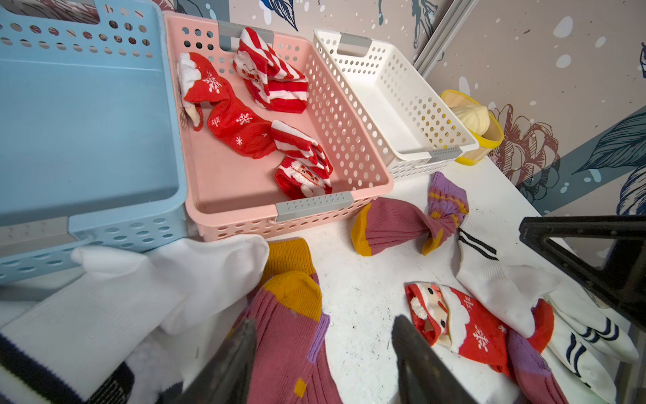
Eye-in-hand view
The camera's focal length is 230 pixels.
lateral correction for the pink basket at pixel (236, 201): Left
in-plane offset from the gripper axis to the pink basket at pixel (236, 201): 0.10 m left / 0.04 m down
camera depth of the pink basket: 0.27 m
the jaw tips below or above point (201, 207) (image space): Below
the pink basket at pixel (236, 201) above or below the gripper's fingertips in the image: Above
